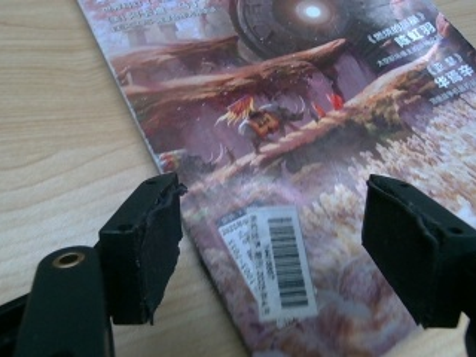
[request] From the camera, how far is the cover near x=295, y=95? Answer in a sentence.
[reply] It's 164 millimeters away.
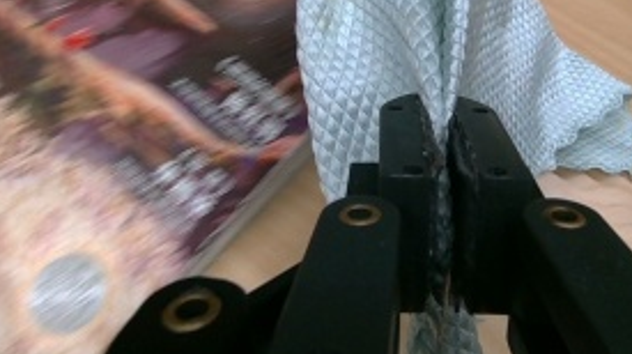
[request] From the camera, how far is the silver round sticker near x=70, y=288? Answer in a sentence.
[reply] It's 163 millimeters away.
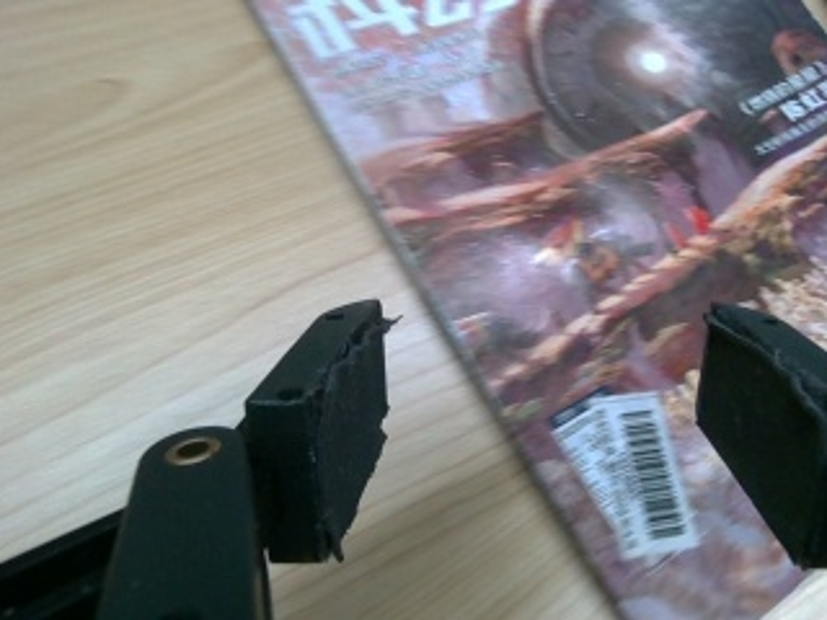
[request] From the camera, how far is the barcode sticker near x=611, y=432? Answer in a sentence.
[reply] It's 153 millimeters away.
